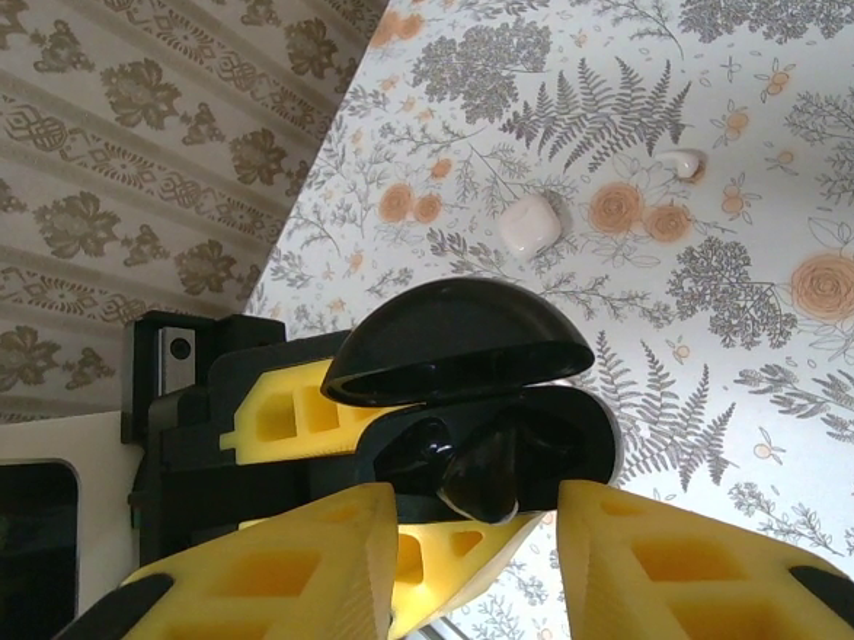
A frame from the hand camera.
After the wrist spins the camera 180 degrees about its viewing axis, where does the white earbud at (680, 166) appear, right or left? left
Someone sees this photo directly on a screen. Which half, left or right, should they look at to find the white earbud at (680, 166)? right
